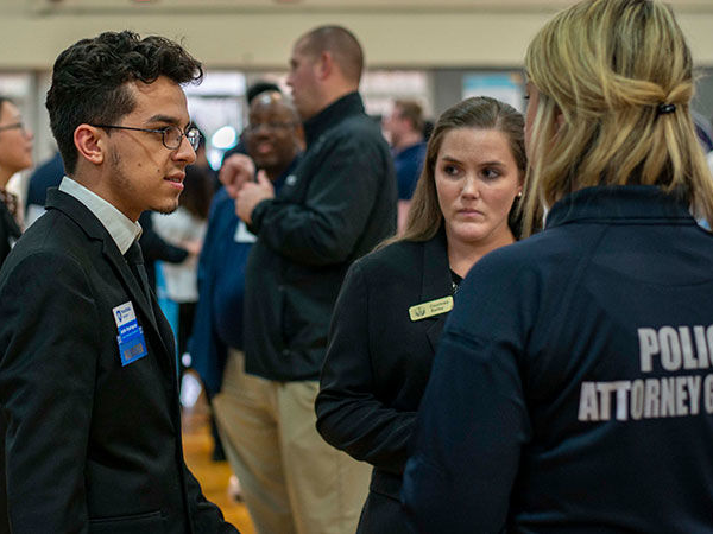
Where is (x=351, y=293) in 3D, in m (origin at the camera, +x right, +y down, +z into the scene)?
(-0.01, 0.05, 2.04)

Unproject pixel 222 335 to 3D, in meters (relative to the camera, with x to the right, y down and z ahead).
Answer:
(-0.49, 0.25, 3.70)

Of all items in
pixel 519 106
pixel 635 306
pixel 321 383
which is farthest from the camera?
pixel 519 106

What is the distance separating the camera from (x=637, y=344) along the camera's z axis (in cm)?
120

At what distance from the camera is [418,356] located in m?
1.97

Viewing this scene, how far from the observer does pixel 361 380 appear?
1985 mm

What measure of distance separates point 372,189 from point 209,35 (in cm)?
795

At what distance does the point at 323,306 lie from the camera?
10.3ft

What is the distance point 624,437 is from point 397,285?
868 millimetres

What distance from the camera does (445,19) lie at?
1085 cm

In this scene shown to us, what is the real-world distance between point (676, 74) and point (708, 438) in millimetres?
453

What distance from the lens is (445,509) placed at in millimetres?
1227

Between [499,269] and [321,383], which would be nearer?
[499,269]

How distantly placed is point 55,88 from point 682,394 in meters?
1.16

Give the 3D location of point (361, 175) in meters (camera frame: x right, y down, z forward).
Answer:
(0.02, -0.28, 3.10)

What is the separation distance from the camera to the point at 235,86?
1092 centimetres

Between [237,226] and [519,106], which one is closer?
[237,226]

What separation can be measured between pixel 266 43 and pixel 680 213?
977 cm

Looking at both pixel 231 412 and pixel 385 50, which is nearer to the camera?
pixel 231 412

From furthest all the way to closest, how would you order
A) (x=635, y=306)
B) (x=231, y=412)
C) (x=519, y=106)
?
(x=519, y=106)
(x=231, y=412)
(x=635, y=306)

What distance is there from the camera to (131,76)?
1.75 m

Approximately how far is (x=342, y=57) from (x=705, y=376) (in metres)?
2.34

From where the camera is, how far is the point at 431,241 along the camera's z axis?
214cm
